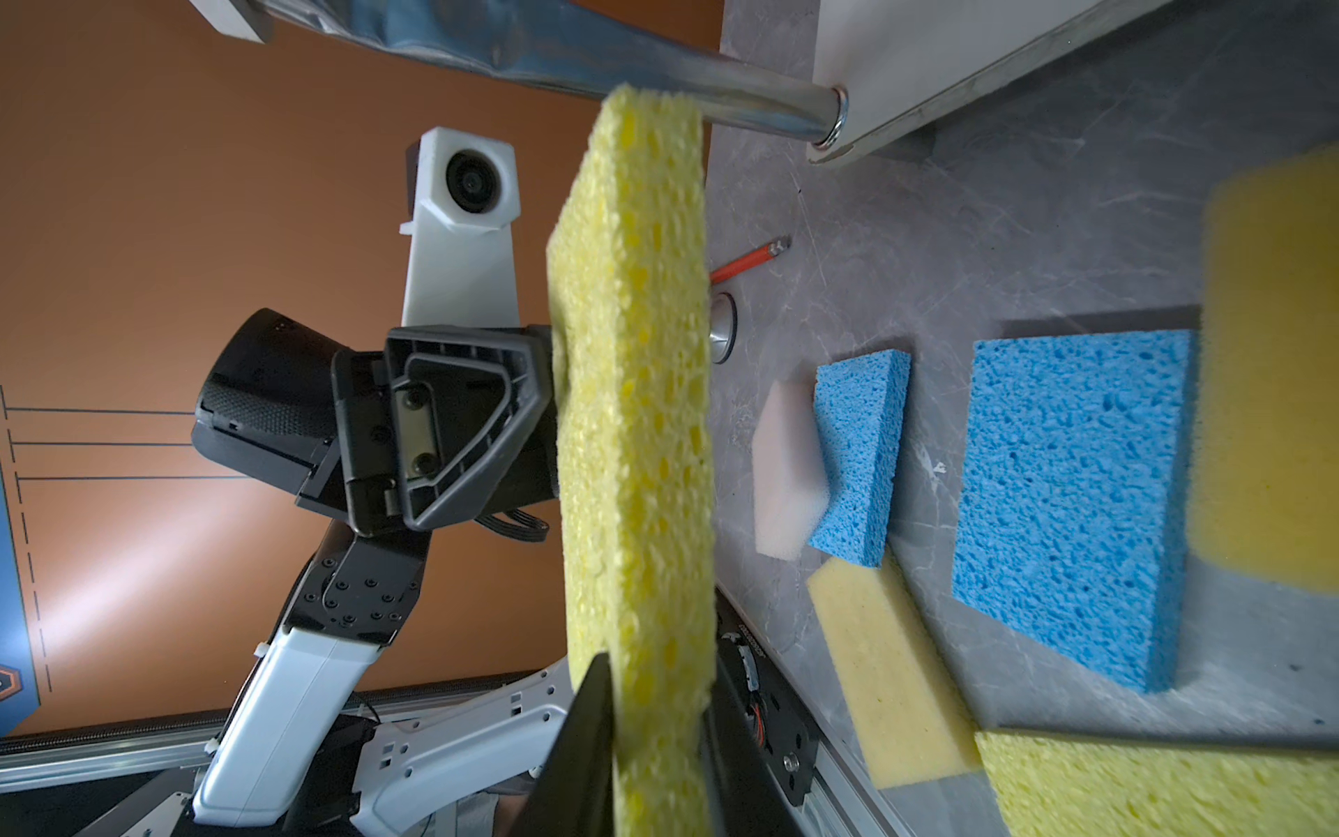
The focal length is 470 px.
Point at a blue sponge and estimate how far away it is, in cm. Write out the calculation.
Position in the image: (1071, 513)
Opposite edges: (1061, 652), (1089, 336)
Span in the image = sqrt((1089 - 1061)^2 + (652 - 336)^2) = 317 px
Actual span: about 11.9 cm
Depth = focal length * actual span / span in the image = 470 * 11.9 / 317 = 17.6 cm
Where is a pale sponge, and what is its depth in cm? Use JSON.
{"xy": [909, 713], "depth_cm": 25.0}
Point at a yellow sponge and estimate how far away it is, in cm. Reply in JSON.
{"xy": [630, 236], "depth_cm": 7.8}
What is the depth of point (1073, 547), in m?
0.186
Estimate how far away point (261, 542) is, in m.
0.593
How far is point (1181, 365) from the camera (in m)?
0.158
